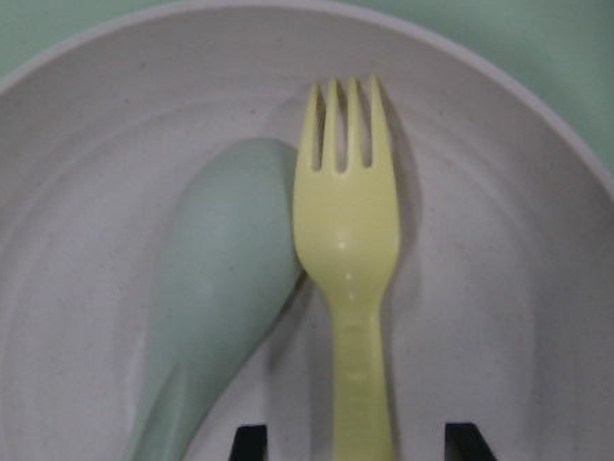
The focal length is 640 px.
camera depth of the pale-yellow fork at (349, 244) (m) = 0.16
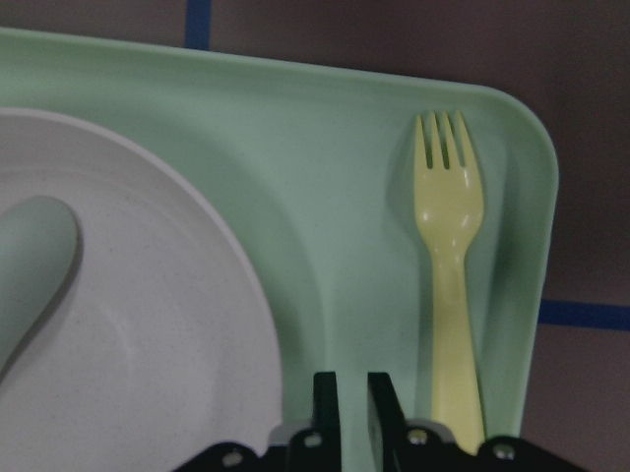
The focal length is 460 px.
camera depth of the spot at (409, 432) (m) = 0.12
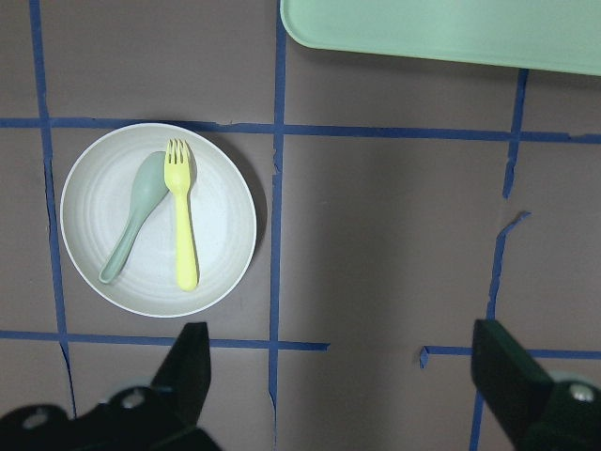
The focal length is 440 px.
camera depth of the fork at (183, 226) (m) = 0.46
